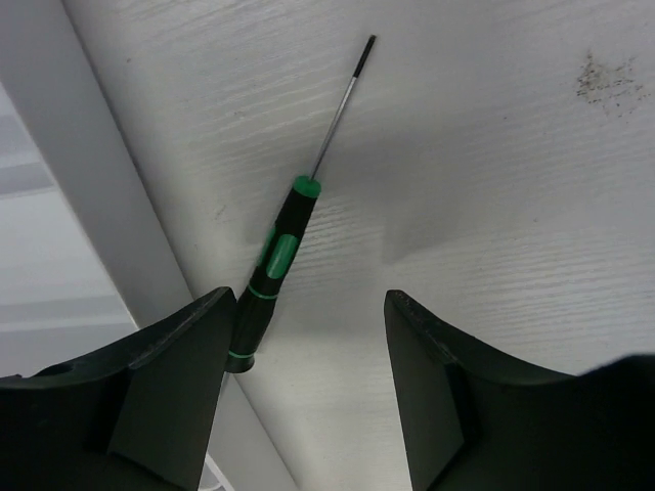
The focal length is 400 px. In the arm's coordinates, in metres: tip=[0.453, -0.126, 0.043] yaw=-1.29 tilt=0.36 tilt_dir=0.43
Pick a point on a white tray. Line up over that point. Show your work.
White tray: at (106, 204)
Going straight down, the gripper lands at: (313, 269)
Error right in the picture ~ -0.064 m
Error up in the picture ~ 0.039 m
Picture right, in the arm's axes = (cos(yaw), sin(yaw)) = (cos(-1.29), sin(-1.29)) = (0.277, -0.961)
Picture up, in the arm's axes = (-sin(yaw), cos(yaw)) = (0.961, 0.277)
Move = error right * picture right + error up * picture up = -0.064 * (0.277, -0.961) + 0.039 * (0.961, 0.277) = (0.020, 0.072) m
New position = tip + move = (0.453, -0.126) + (0.020, 0.072) = (0.473, -0.054) m
Length of the move = sqrt(0.020**2 + 0.072**2) = 0.075 m
Lined up already (within 0.02 m)? 0.075 >= 0.02, so no
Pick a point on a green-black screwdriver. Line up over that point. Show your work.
Green-black screwdriver: at (278, 256)
Going straight down, the gripper lands at: (313, 269)
Error right in the picture ~ -0.012 m
Error up in the picture ~ 0.012 m
Picture right, in the arm's axes = (cos(yaw), sin(yaw)) = (cos(-1.29), sin(-1.29)) = (0.277, -0.961)
Picture up, in the arm's axes = (-sin(yaw), cos(yaw)) = (0.961, 0.277)
Move = error right * picture right + error up * picture up = -0.012 * (0.277, -0.961) + 0.012 * (0.961, 0.277) = (0.008, 0.015) m
New position = tip + move = (0.453, -0.126) + (0.008, 0.015) = (0.461, -0.111) m
Length of the move = sqrt(0.008**2 + 0.015**2) = 0.017 m
Lined up already (within 0.02 m)? 0.017 < 0.02, so yes
